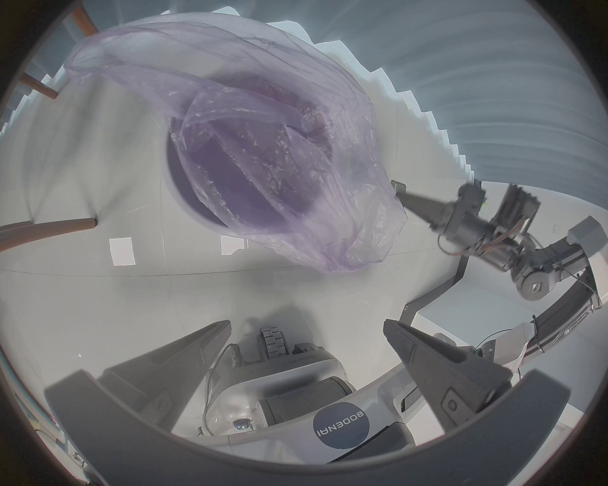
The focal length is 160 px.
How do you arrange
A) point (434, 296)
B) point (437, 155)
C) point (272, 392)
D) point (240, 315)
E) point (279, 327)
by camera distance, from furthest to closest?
point (434, 296) → point (437, 155) → point (279, 327) → point (240, 315) → point (272, 392)

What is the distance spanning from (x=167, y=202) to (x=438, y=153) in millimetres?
1293

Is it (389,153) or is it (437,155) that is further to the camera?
(437,155)

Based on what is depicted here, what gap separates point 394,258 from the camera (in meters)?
0.747

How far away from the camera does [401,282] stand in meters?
0.840

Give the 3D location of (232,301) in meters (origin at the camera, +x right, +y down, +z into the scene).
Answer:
(-0.214, 0.176, 0.455)

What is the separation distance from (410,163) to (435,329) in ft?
3.061

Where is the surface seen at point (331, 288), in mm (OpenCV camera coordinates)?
(104, 172, 608)

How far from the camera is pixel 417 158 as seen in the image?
0.660 meters

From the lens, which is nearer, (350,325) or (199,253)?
(199,253)

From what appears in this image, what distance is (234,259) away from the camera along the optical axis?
0.430 meters

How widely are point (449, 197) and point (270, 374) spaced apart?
142.5cm

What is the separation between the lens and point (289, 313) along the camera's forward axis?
1.821 feet

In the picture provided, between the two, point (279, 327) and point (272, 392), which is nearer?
point (272, 392)

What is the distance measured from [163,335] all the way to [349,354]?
89.7 centimetres

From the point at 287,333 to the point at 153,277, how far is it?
1.595ft

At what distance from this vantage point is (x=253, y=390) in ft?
1.013

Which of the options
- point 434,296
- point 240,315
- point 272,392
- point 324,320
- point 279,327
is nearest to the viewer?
point 272,392

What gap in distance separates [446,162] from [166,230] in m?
1.472

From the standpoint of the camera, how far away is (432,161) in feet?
2.380

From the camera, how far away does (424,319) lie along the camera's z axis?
810mm

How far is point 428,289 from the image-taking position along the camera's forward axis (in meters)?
1.084

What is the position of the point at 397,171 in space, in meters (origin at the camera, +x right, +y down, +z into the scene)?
(0.406, -0.308, 0.616)
